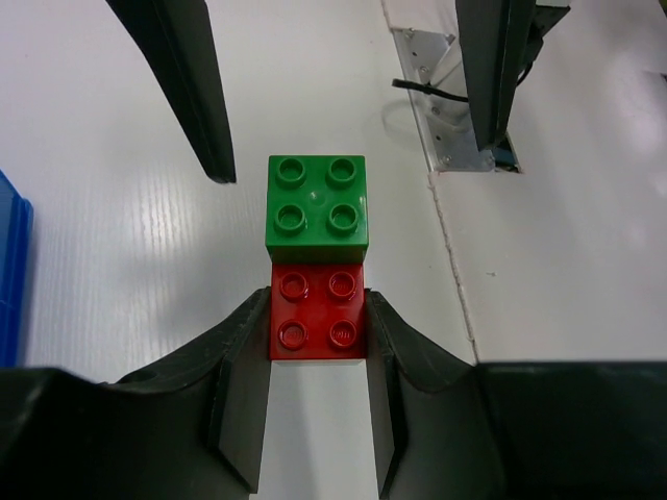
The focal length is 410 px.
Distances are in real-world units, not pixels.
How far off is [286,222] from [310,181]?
0.62 inches

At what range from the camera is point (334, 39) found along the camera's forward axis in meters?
0.47

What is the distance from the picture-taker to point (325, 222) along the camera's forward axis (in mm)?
128

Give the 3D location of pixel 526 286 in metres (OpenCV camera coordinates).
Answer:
(0.203, 0.039, 0.436)

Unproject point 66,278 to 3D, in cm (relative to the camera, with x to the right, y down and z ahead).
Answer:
(-20.3, 2.1, 30.3)

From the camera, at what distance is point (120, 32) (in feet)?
1.27

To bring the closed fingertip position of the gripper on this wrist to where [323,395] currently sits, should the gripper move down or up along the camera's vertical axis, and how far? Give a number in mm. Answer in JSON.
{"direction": "down", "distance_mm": 101}

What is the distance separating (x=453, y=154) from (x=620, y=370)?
0.46m

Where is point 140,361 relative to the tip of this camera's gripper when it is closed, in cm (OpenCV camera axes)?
(-13.9, 6.4, 15.1)

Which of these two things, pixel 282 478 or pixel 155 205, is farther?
pixel 155 205

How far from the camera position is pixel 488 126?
12.2cm

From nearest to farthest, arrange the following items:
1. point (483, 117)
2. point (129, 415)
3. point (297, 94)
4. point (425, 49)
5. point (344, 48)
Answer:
point (129, 415) < point (483, 117) < point (297, 94) < point (344, 48) < point (425, 49)

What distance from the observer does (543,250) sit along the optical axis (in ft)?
1.51

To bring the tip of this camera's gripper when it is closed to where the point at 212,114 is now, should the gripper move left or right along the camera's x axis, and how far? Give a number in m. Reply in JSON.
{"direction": "left", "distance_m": 0.029}

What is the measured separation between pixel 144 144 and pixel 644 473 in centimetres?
39.6

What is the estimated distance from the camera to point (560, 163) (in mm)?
523

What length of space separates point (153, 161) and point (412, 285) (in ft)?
0.86

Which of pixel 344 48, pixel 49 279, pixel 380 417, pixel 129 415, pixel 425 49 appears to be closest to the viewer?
pixel 129 415

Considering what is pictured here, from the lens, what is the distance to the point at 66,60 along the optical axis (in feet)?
1.18

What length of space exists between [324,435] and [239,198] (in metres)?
0.21

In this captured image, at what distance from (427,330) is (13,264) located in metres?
0.33

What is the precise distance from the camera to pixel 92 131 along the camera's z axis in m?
0.35

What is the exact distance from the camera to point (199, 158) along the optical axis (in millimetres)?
122

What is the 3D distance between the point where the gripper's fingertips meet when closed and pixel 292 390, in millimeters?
204

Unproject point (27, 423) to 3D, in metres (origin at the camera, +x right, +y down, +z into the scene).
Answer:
(-0.027, 0.015, 0.035)

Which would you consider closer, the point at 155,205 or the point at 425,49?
the point at 155,205

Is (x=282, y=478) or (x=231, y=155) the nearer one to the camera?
(x=231, y=155)
